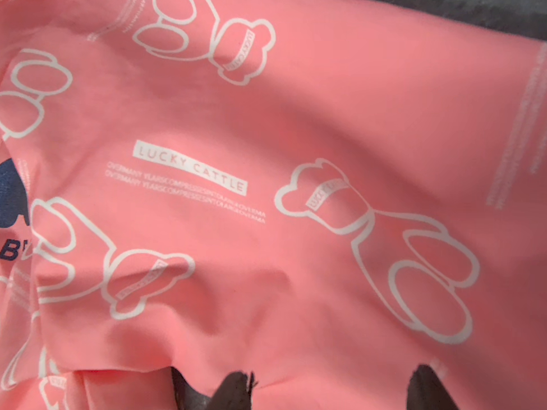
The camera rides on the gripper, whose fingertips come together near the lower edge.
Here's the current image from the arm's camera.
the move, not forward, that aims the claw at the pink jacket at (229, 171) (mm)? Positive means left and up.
(35, 32)
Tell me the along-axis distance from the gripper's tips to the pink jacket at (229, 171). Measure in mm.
62
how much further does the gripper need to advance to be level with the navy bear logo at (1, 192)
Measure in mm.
125
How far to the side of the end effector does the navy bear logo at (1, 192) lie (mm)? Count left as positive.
184
